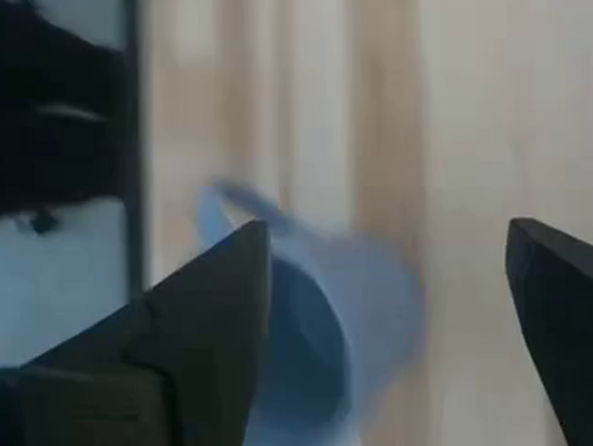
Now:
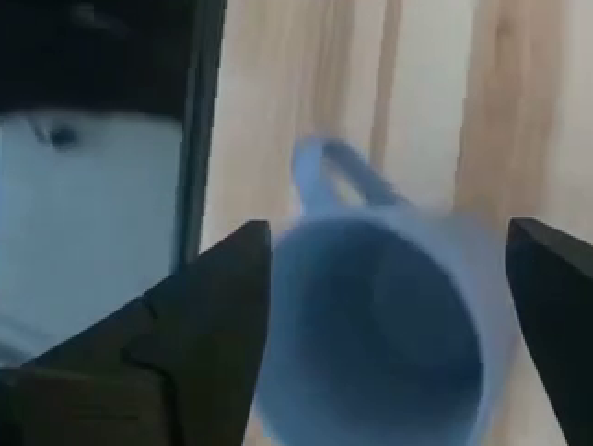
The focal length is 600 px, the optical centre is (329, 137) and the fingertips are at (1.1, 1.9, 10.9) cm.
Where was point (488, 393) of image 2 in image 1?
[357, 399]
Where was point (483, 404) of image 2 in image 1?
[352, 408]
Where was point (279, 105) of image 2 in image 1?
[202, 165]
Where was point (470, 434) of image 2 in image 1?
[341, 431]
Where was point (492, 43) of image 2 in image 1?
[366, 84]
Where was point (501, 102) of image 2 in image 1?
[380, 133]
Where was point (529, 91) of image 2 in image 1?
[401, 120]
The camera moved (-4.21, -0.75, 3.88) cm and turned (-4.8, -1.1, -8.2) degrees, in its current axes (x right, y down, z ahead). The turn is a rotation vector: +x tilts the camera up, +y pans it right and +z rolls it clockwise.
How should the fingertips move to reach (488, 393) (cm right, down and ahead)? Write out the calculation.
Match in image 1: (357, 399)
Lens distortion: small
With the camera's turn undone = (357, 399) rotated by (4.8, 1.1, 8.2) degrees = (334, 343)
Shift in x = 334 - 488 = -154 px
Pixels from centre = 334 - 329 = 5 px
Depth = (focal length · move right - pixels from centre · move ahead) / shift = (600 · (-4.21) - 5 · 3.88) / (-154) = (-2526 - 19.4) / (-154) = -2545.4 / (-154) = 16.5 cm
Right of the camera = (x - centre x) · depth / focal length = (488 - 329) · 16.5 / 600 = 4.4 cm
Down from the camera = (y - centre y) · depth / focal length = (393 - 137) · 16.5 / 600 = 7.0 cm
Offset = (right, down, depth) - fingertips = (4.4, 7.0, 16.5) - (1.1, 1.9, 10.9) = (3.3, 5.1, 5.6) cm
Would closing now pinch that exact spot? no
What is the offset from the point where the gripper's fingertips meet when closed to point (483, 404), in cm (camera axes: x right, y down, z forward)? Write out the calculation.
Match in image 1: (352, 408)
Lens distortion: small
With the camera's turn undone = (352, 408) rotated by (4.8, 1.1, 8.2) degrees = (328, 351)
Shift in x = 328 - 483 = -155 px
Pixels from centre = 328 - 329 = -1 px
Depth = (focal length · move right - pixels from centre · move ahead) / shift = (600 · (-4.21) - (-1) · 3.88) / (-155) = (-2526 - (-3.88)) / (-155) = -2522.12 / (-155) = 16.3 cm
Right of the camera = (x - centre x) · depth / focal length = (483 - 329) · 16.3 / 600 = 4.2 cm
Down from the camera = (y - centre y) · depth / focal length = (404 - 137) · 16.3 / 600 = 7.3 cm
Offset = (right, down, depth) - fingertips = (4.2, 7.3, 16.3) - (1.1, 1.9, 10.9) = (3.1, 5.4, 5.4) cm
Would closing now pinch that exact spot? no
